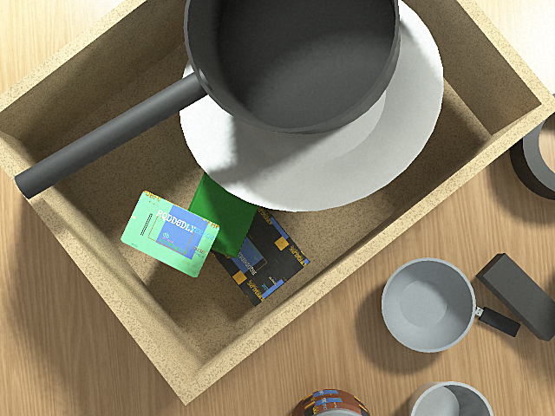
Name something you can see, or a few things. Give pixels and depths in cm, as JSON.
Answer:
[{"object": "plug", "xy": [498, 321], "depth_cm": 84.3}, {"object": "card", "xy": [170, 233], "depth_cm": 78.5}]

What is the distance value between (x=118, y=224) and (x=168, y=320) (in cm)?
11.5

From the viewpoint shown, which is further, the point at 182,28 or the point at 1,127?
the point at 182,28

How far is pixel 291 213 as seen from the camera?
33.69 inches

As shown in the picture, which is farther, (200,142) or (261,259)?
(261,259)

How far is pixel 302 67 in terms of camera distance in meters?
0.733

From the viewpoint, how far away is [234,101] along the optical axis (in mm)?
714

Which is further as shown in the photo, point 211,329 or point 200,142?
point 211,329

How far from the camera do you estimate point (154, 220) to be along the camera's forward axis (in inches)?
31.11

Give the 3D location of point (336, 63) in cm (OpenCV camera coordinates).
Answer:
(5.2, -12.7, 72.7)

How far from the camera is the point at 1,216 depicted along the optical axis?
2.819 ft

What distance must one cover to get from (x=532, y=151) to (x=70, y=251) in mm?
451

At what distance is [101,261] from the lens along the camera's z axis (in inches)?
28.43

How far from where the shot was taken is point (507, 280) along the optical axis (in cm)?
82.2

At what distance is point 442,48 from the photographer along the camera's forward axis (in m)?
0.809

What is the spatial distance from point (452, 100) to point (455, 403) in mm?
312

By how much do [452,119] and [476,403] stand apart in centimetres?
28.9

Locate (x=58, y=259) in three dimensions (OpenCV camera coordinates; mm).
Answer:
(-226, 53, 856)
